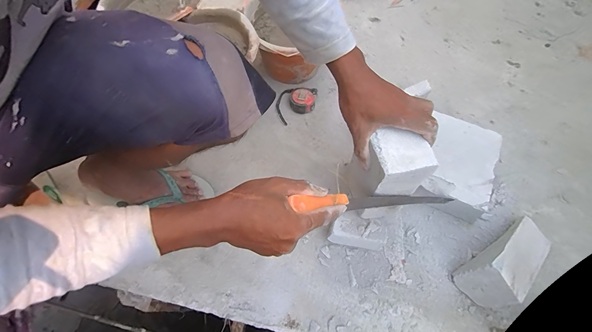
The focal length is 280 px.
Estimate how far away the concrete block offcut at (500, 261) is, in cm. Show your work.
Edges: (471, 300), (547, 238)
Real size ≈ 18.4 cm
Size in the image = sqrt((547 - 471)^2 + (300 - 238)^2) = 98 px
Depth = focal length * real size / size in the image = 280 * 18.4 / 98 = 52.6 cm
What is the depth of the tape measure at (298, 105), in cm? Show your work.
Edges: (275, 105), (315, 105)
Real size ≈ 10.4 cm
Size in the image = 315 - 275 = 40 px
Depth = focal length * real size / size in the image = 280 * 10.4 / 40 = 72.8 cm
